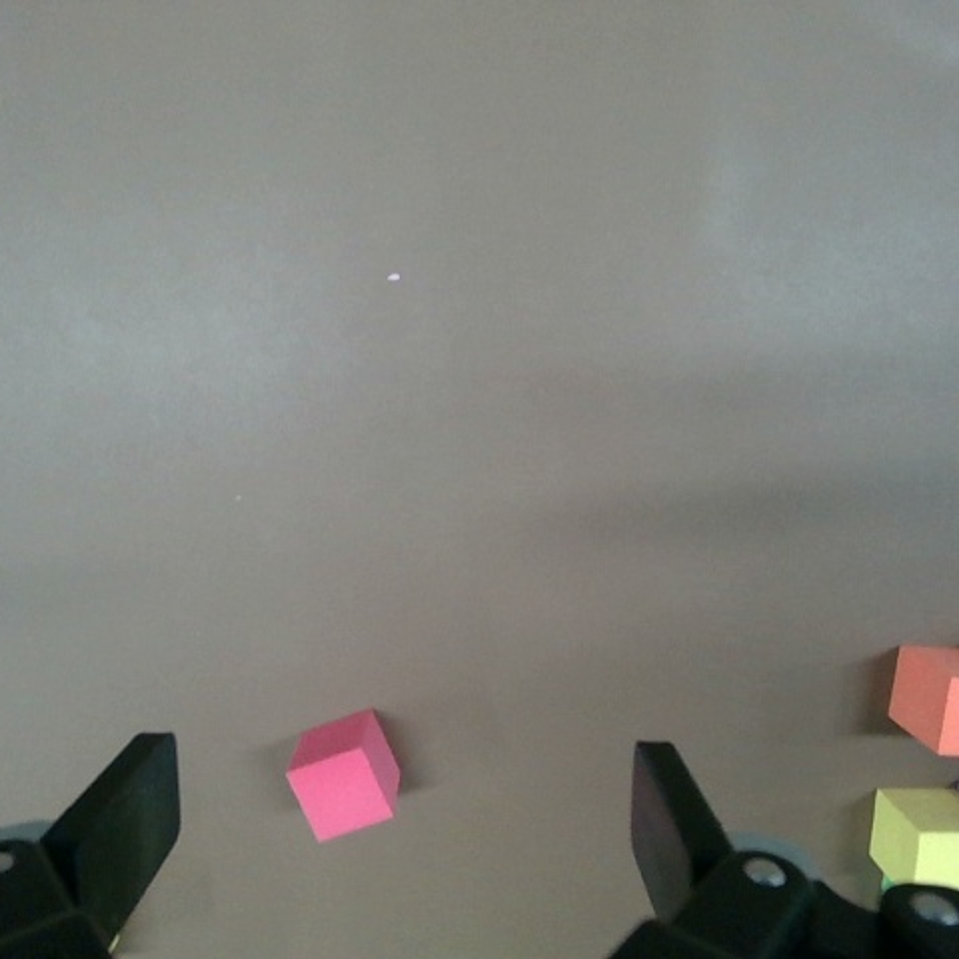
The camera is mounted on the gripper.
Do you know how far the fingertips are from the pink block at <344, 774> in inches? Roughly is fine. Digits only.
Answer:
16
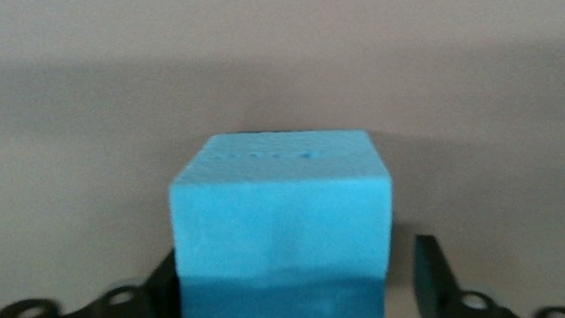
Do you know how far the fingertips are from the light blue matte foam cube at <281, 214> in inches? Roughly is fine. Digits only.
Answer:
2
